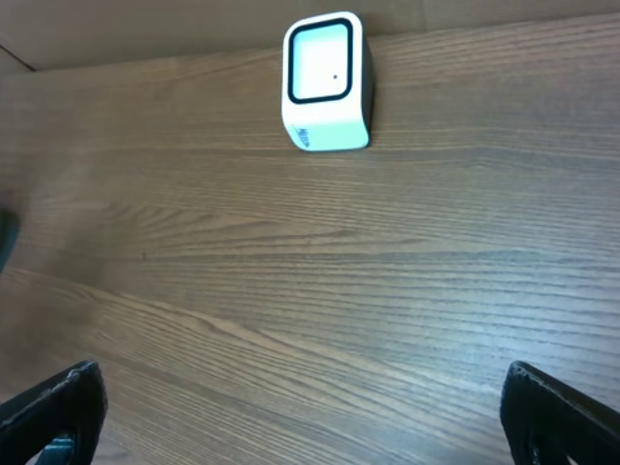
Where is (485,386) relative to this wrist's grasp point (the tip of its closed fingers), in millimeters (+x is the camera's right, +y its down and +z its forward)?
(146, 93, 252)

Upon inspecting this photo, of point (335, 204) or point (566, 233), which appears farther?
point (335, 204)

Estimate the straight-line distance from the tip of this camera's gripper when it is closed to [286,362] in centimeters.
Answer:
34.0

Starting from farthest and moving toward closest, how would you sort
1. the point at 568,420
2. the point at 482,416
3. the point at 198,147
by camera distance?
the point at 198,147 → the point at 482,416 → the point at 568,420

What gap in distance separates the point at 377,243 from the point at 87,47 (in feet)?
2.153

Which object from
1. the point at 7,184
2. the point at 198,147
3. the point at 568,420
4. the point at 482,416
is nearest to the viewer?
the point at 568,420

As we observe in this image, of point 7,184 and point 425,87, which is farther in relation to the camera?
point 7,184

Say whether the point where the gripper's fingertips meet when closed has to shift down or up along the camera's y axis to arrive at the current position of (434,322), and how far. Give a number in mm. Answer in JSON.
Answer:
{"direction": "down", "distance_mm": 46}

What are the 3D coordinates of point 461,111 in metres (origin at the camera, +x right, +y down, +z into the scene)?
(0.158, -0.126, 0.439)

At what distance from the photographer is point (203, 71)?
623 mm

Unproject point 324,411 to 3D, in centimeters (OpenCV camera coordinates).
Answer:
(1.4, 16.6, 39.0)

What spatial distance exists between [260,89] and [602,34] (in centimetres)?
38.5

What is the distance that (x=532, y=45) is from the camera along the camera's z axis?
43.4 centimetres

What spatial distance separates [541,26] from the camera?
0.437 metres

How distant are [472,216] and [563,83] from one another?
16.0 cm

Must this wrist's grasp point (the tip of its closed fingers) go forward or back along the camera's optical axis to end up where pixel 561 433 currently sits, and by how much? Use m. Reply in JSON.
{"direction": "back", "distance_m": 0.020}

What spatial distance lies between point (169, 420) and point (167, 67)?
518mm

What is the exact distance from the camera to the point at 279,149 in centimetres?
51.6

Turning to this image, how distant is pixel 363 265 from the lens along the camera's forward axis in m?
0.423

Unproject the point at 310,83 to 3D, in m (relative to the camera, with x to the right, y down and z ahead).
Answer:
(0.001, -0.157, 0.439)

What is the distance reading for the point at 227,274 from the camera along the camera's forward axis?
0.482 m

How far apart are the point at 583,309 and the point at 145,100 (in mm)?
636

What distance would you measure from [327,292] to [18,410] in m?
0.367

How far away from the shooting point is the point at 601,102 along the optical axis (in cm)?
38.9

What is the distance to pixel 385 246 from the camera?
421 millimetres

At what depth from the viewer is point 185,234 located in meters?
0.528

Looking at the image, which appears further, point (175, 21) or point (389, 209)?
point (175, 21)
